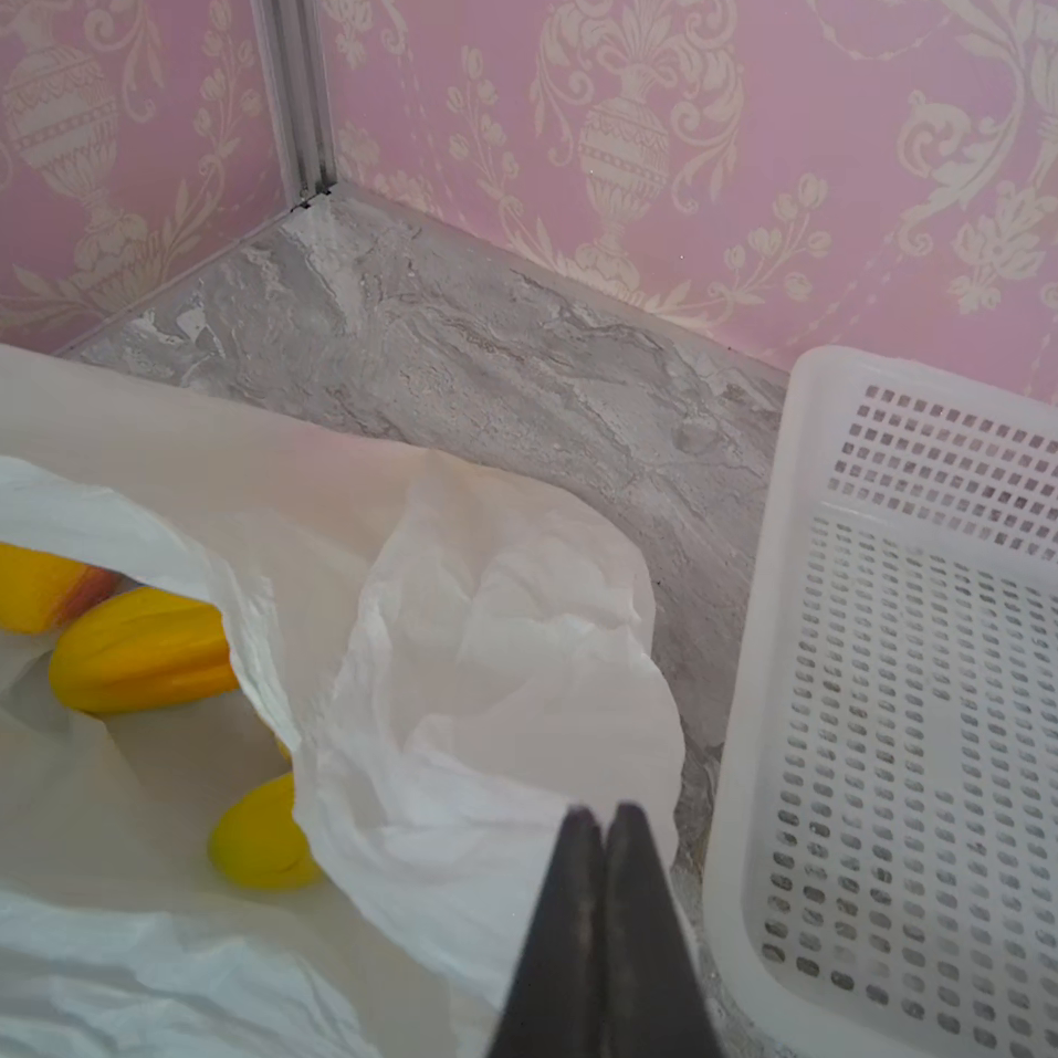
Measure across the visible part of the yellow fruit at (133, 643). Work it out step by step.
Real span ≈ 4.7 cm
Edge pixels: (121, 594), (150, 708)
Span in pixels = √((150 - 121)² + (708 - 594)²) = 118 px
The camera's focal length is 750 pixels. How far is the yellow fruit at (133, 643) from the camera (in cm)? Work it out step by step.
Distance from the camera = focal length × real span / span in pixels = 750 × 4.7 / 118 = 29.9 cm
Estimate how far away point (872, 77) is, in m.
0.48
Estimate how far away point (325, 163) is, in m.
0.74
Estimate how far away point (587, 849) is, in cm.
8.4
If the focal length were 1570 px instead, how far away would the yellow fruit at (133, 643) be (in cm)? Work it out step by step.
Distance from the camera = focal length × real span / span in pixels = 1570 × 4.7 / 118 = 62.5 cm
